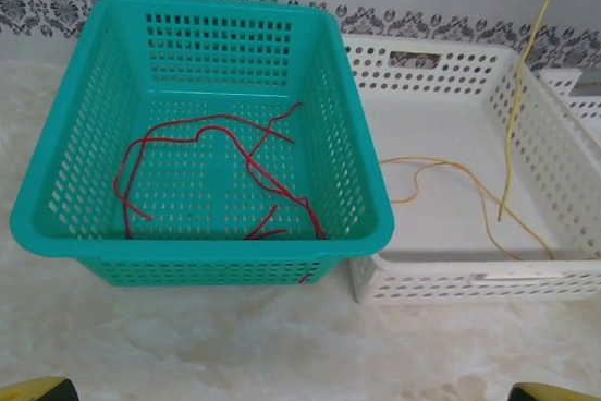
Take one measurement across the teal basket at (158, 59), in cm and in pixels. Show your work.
True size ≈ 26.0 cm
Opposite edges: (39, 140), (370, 140)
Size in pixels = 370 - 39 = 331 px
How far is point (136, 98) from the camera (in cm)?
50.8
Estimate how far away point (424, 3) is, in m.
0.512
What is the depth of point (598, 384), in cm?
36.7
